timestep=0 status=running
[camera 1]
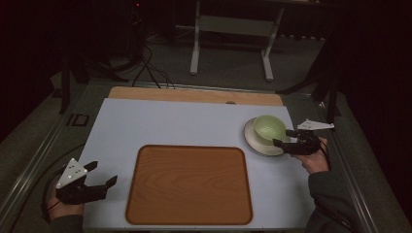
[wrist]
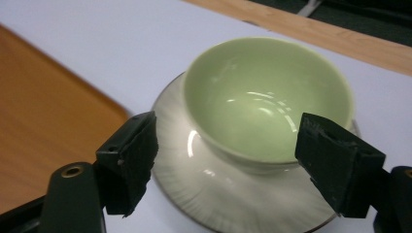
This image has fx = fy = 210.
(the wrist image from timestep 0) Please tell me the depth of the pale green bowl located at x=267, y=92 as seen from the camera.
0.208 m
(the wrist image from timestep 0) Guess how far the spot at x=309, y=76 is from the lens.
0.180 m
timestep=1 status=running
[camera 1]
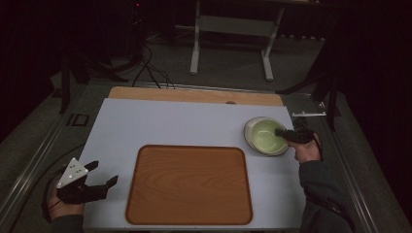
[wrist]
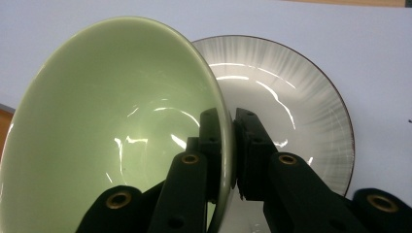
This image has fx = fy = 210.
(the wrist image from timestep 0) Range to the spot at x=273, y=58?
0.191 m
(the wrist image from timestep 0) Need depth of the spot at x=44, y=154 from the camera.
0.212 m
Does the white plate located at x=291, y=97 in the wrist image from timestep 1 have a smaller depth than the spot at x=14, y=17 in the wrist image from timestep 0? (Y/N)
Y
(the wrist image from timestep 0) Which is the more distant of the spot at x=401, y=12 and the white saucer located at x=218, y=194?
the spot at x=401, y=12
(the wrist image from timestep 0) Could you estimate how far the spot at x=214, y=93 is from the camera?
0.200 m
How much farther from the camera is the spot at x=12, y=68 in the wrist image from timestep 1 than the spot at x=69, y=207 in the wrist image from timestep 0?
0.239 m
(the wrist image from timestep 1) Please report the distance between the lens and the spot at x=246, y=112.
0.102 m
